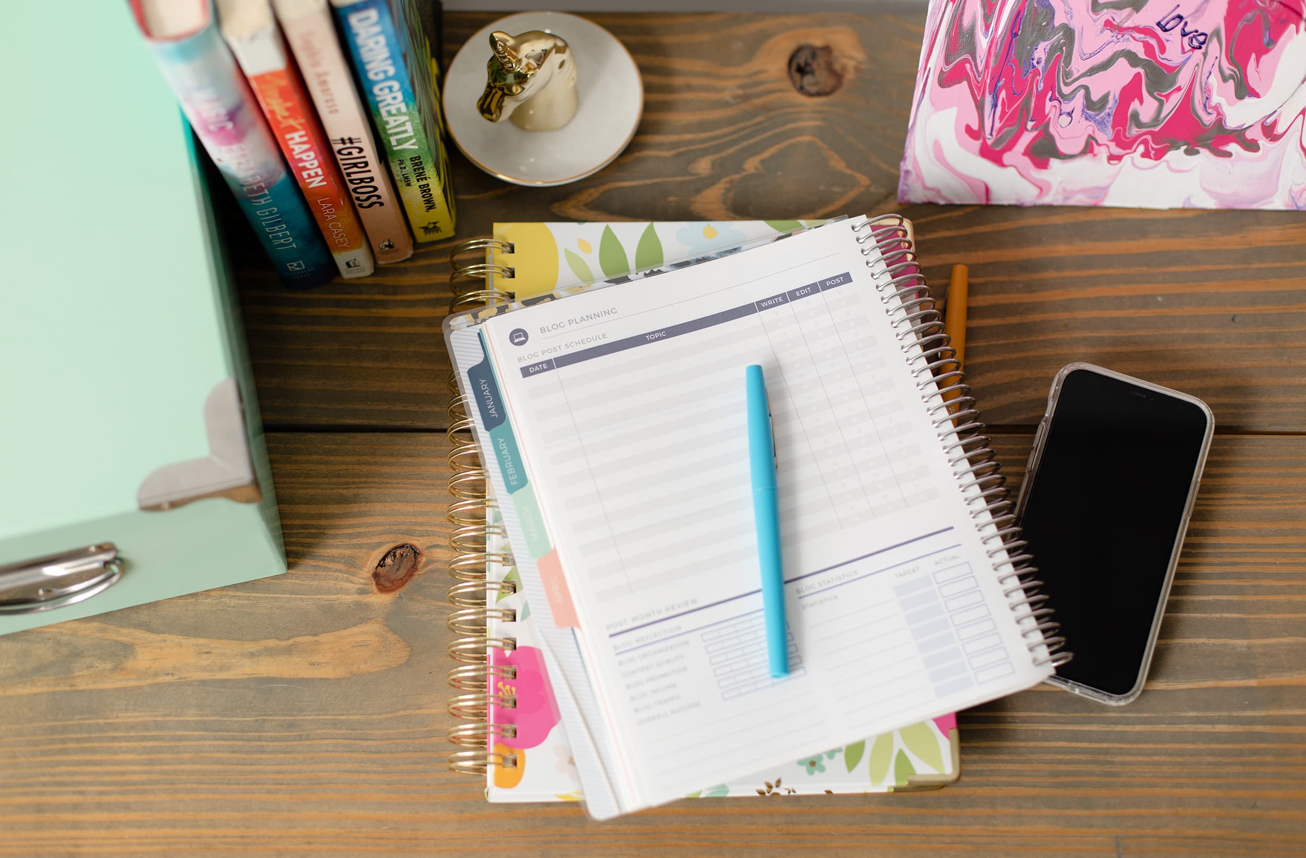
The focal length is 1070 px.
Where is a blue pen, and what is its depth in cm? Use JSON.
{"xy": [766, 519], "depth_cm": 44.5}
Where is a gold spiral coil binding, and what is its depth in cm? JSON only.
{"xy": [473, 545], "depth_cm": 49.8}
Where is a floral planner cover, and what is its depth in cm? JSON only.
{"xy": [529, 683], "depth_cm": 47.4}
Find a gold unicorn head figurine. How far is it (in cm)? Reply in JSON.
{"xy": [529, 81], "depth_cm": 49.2}
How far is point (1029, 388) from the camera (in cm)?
52.6
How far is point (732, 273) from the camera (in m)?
0.485
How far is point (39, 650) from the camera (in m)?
0.490
